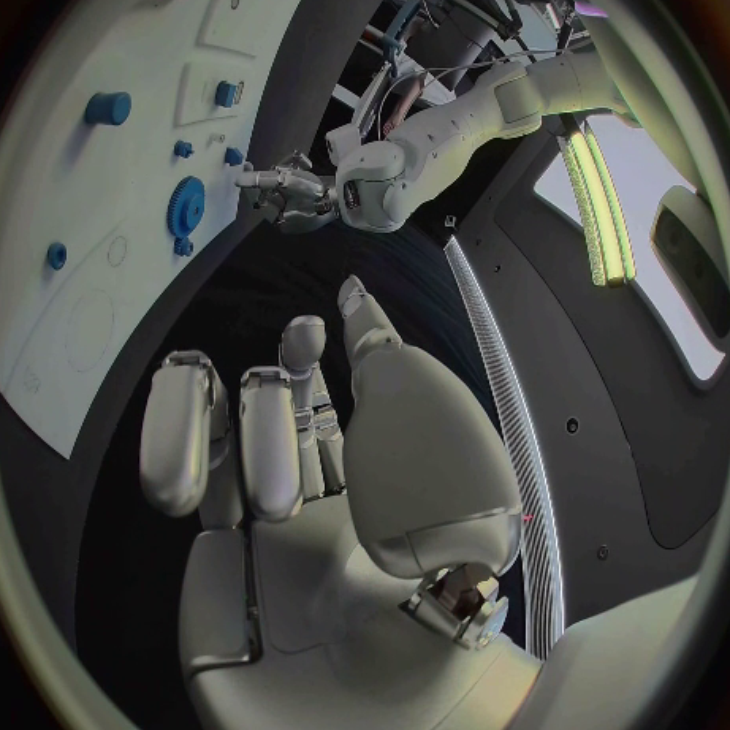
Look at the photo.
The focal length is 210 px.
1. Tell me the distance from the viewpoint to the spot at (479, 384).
1.56 meters.
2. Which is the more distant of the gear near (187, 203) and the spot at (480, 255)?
The spot at (480, 255).
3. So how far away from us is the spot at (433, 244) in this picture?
2.64 meters.
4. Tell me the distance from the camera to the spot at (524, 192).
1.71 meters.
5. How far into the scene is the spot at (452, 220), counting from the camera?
2.67 meters.
